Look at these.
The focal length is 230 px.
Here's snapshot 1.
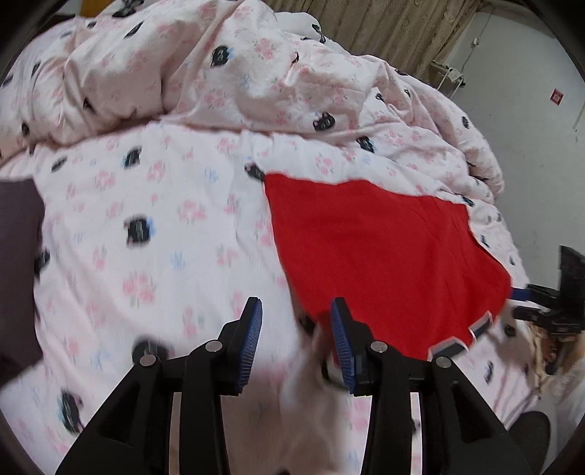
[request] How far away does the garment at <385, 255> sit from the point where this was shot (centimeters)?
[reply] Around 20.9 centimetres.
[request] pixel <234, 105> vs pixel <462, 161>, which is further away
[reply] Pixel <462, 161>, by depth.
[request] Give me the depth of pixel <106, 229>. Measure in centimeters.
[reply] Pixel <106, 229> sits about 15.0 centimetres away.
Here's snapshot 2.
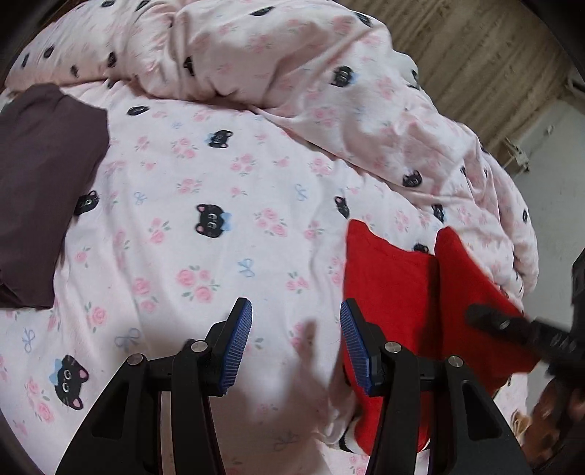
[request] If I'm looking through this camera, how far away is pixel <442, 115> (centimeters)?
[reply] It's about 132.0 centimetres away.
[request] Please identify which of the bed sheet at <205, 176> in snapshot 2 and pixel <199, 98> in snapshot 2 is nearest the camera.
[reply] The bed sheet at <205, 176> in snapshot 2, it seems.
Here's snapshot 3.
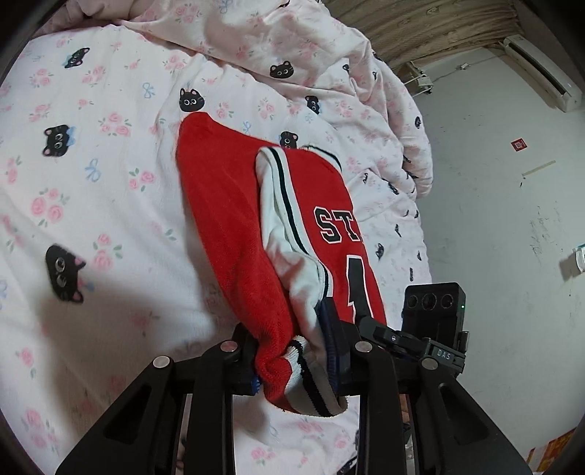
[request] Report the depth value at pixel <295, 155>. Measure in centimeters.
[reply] Estimated at 19.3 centimetres.
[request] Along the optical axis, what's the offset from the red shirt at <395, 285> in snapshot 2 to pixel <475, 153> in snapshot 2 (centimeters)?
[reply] Something like 7.3 centimetres.
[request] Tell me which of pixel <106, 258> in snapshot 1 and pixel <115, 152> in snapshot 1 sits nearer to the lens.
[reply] Pixel <106, 258> in snapshot 1, I think.
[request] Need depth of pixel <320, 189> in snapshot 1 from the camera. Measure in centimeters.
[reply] Maybe 24.1 centimetres.
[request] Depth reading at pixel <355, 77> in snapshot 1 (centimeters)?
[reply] I'd estimate 23.4 centimetres.
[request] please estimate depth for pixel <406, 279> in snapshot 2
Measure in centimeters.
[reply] About 20.5 centimetres.
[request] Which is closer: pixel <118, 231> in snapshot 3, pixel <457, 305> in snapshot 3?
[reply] I'd say pixel <118, 231> in snapshot 3.
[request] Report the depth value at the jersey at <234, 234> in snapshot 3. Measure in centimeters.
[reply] 12.0 centimetres from the camera.
